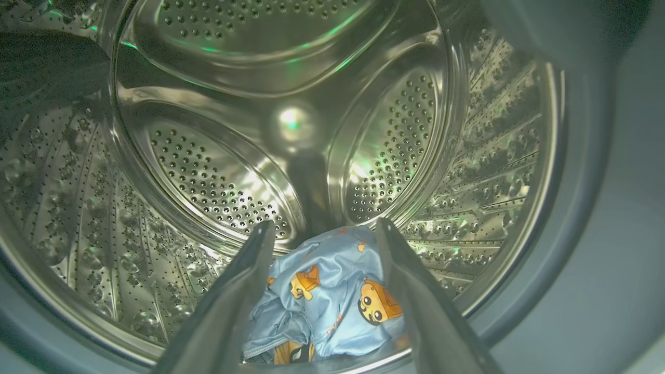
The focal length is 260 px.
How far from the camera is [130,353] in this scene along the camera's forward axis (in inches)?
6.38

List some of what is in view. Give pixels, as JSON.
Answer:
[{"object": "steel drum", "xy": [197, 171]}, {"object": "light blue clothes", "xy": [332, 296]}]

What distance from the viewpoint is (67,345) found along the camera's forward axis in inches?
5.43
